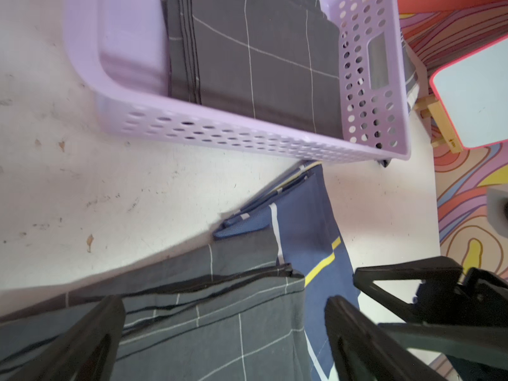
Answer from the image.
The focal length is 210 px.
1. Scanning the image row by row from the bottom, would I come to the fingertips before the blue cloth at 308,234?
yes
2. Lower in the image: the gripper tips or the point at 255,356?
the point at 255,356
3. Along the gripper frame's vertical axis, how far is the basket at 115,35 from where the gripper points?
up 112 mm
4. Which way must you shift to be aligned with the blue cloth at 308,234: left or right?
right
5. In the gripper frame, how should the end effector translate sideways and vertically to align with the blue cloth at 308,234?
right 102 mm, then down 75 mm
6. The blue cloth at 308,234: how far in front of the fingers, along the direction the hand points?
roughly 141 mm
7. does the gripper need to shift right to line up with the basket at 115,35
no
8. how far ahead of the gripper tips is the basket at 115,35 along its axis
roughly 131 mm
